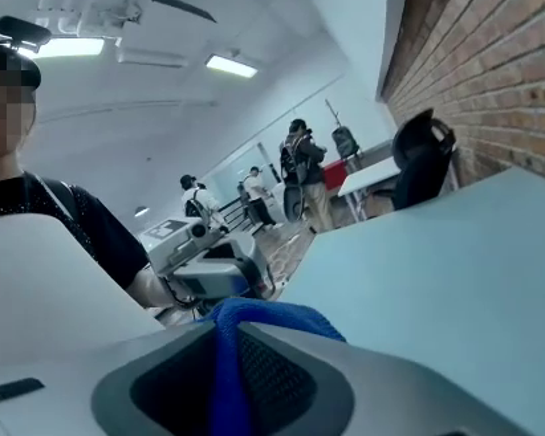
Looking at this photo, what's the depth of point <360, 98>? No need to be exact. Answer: 351 centimetres
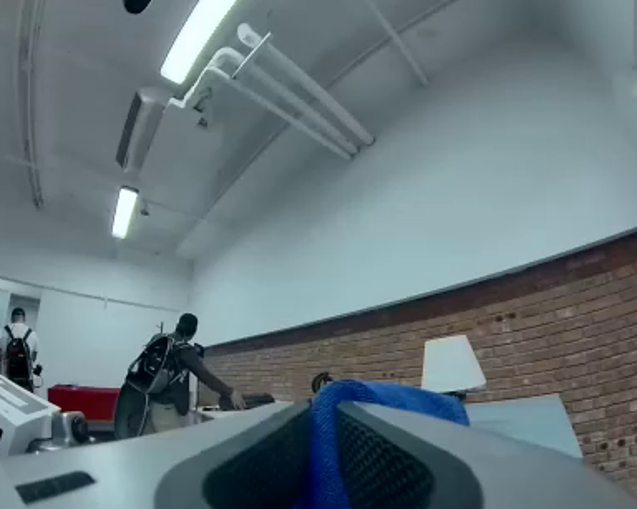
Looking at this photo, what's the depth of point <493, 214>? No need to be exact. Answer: 128 centimetres
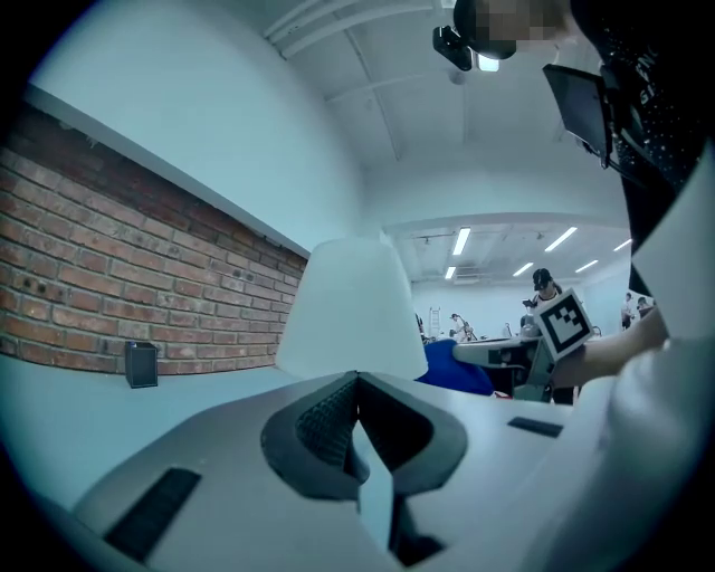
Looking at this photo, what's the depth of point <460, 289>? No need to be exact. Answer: 568 centimetres
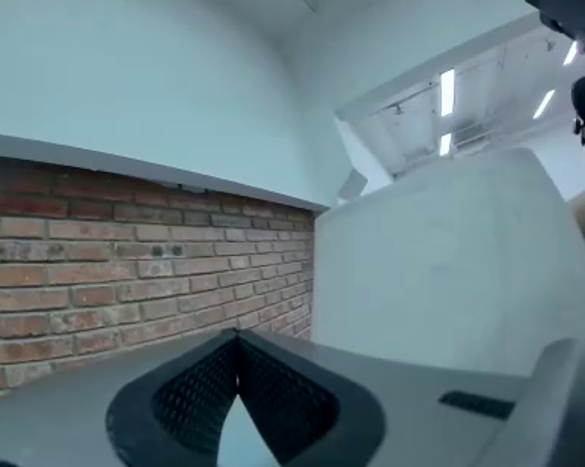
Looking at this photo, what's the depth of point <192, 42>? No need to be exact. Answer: 82 centimetres
